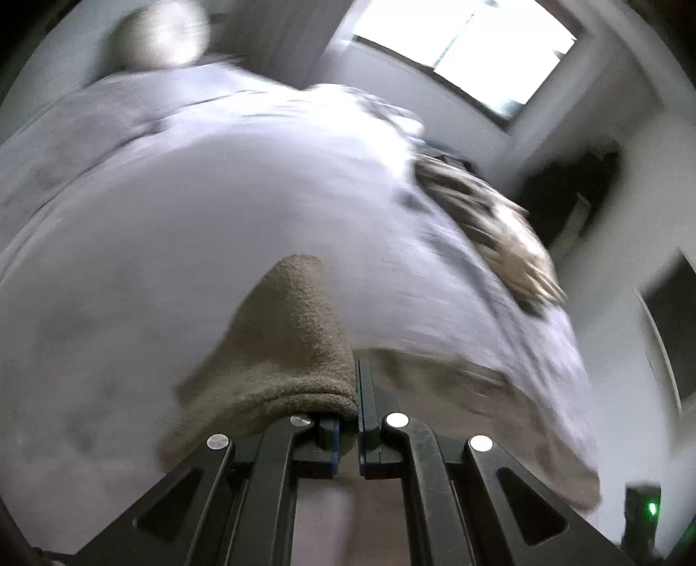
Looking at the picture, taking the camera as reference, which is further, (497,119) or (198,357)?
(497,119)

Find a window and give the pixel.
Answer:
(470, 48)

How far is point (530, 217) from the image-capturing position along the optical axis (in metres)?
1.406

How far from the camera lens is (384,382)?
11.89 inches

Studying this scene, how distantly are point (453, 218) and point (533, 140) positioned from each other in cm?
139.4

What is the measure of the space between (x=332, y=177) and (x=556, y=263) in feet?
5.650

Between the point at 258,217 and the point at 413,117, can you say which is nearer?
the point at 258,217

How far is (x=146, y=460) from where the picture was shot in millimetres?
140

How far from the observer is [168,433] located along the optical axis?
0.164 m

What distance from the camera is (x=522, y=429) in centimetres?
36.3

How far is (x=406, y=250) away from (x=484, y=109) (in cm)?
155.9

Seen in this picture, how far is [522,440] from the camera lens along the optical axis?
348 mm

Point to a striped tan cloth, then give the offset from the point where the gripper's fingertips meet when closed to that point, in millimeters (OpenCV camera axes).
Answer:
[492,227], offset (376, -209, 469)

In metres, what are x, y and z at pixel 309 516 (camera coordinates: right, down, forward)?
(-0.033, 0.200, 0.177)

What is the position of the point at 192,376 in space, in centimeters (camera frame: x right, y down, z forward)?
(-13.7, 7.3, 20.2)

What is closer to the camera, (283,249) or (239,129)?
(283,249)

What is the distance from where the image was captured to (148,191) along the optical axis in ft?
0.893

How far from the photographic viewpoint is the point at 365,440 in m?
0.070

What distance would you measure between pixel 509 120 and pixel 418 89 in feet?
2.237
